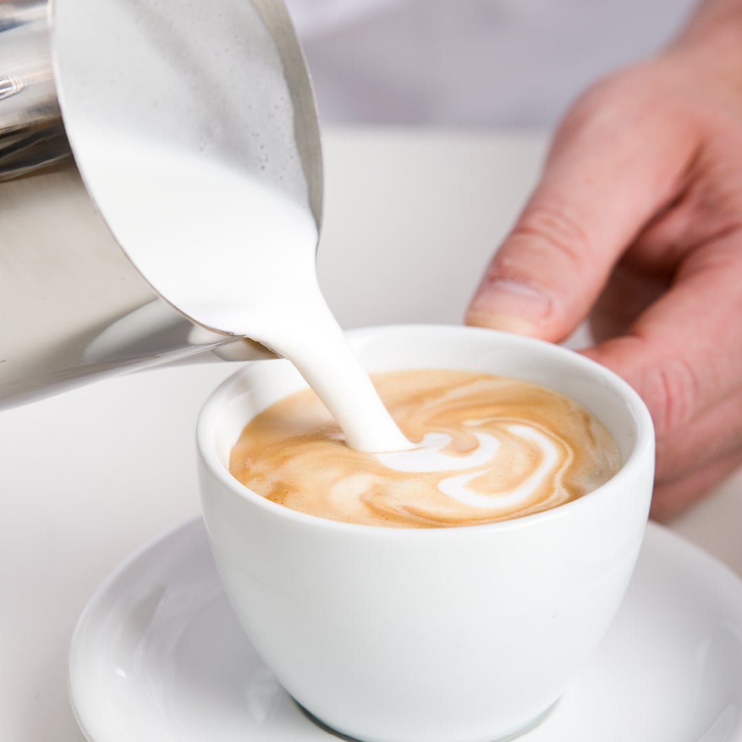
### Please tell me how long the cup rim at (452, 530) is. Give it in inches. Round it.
4 inches

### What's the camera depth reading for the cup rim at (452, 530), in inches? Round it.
12 inches

